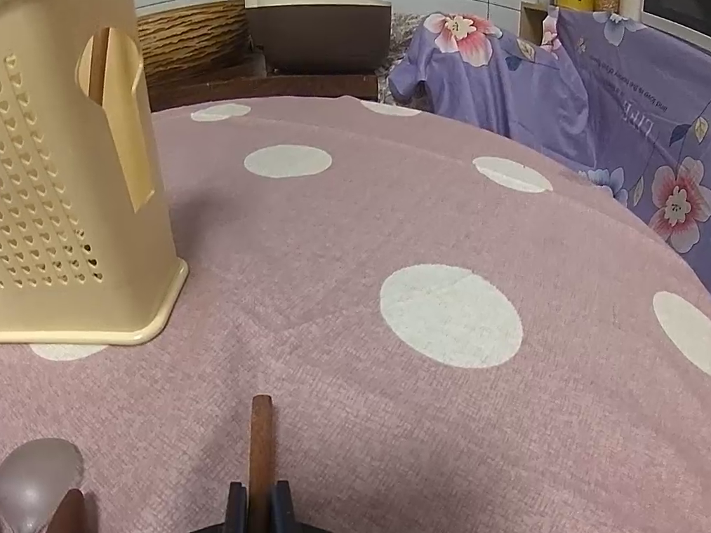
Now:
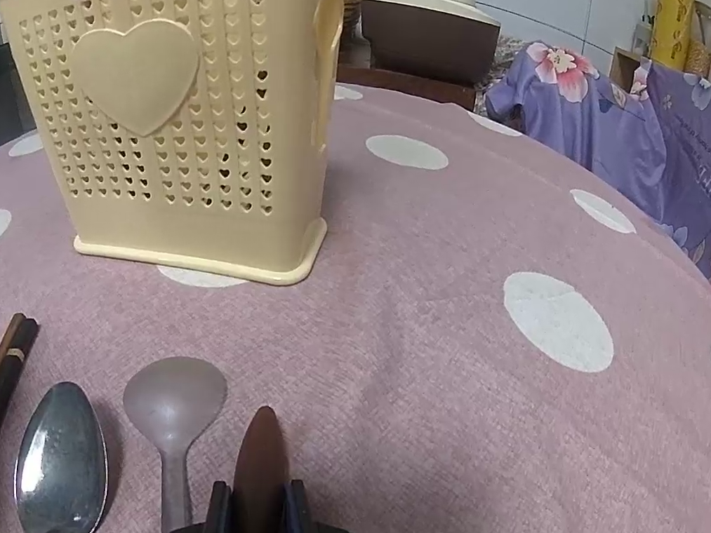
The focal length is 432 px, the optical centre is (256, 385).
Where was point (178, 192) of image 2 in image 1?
[22, 276]
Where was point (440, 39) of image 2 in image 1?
[330, 32]
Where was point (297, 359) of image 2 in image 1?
[148, 422]
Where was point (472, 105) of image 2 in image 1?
[375, 92]
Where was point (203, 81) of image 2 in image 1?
[3, 171]
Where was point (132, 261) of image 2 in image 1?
[9, 343]
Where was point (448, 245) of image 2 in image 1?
[319, 258]
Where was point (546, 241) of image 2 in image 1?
[439, 225]
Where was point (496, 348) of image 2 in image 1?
[367, 367]
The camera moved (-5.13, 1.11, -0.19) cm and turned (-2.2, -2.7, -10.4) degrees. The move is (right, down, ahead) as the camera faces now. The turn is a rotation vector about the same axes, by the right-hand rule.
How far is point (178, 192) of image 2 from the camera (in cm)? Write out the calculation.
In image 1: (22, 276)
Lens distortion: too large to triangulate
Depth ≈ 17.2 cm
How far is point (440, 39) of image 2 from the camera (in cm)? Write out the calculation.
In image 1: (330, 32)
Lens distortion: too large to triangulate
Depth ≈ 45.0 cm
